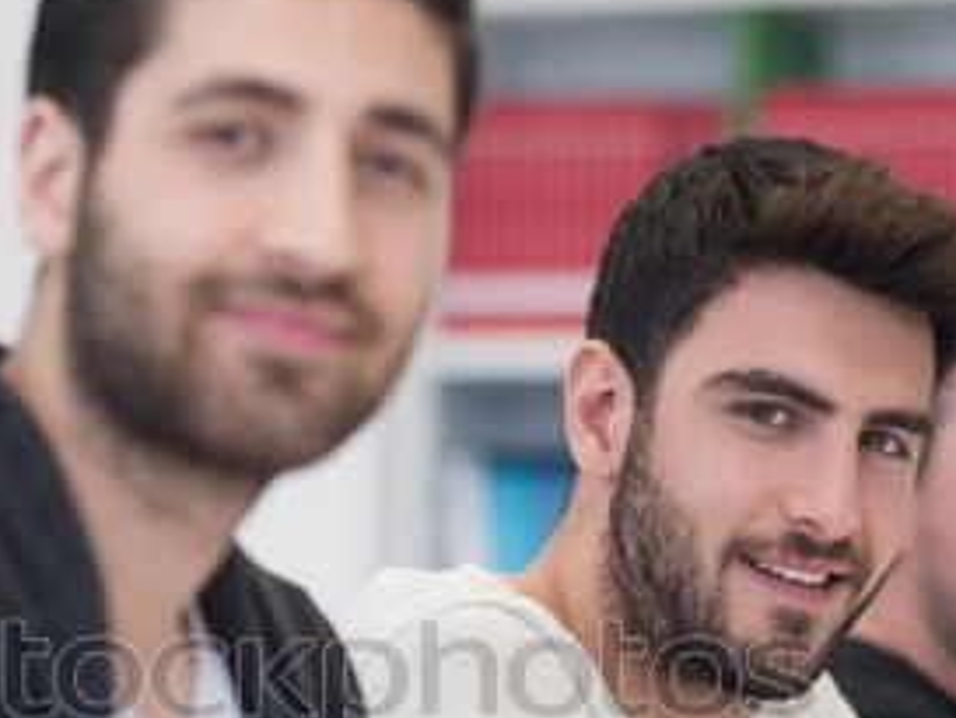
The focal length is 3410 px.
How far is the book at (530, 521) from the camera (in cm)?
375.6
